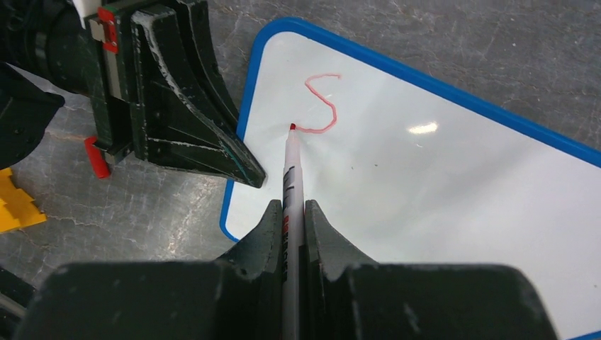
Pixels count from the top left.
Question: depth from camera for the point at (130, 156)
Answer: 31.3 cm

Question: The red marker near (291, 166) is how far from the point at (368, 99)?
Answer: 5.3 cm

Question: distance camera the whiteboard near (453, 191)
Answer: 18.6 cm

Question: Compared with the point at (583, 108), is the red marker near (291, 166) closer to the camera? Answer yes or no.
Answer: Yes

